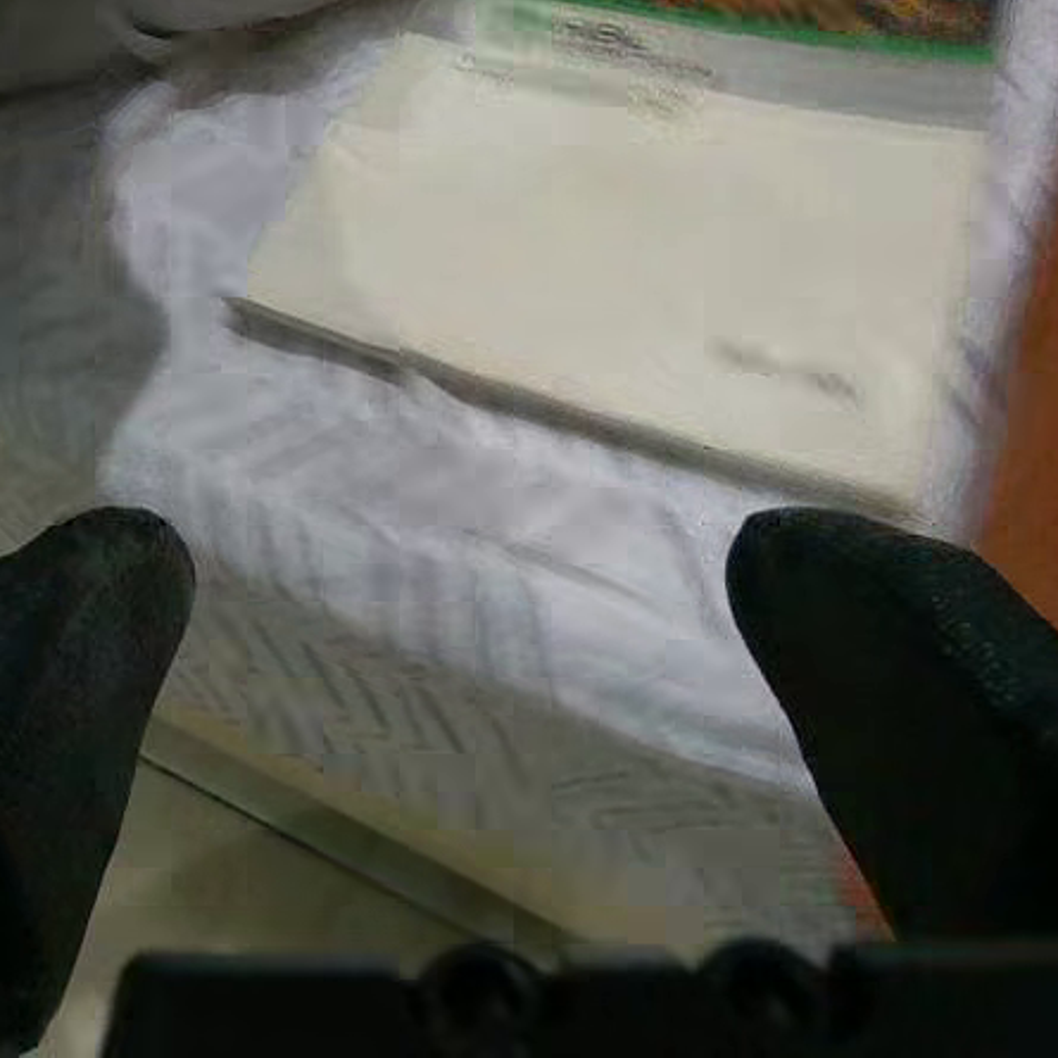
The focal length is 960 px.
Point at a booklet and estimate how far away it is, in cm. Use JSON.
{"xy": [650, 189], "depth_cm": 33.0}
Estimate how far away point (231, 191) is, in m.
0.337
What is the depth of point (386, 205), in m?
0.330
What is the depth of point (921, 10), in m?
0.377
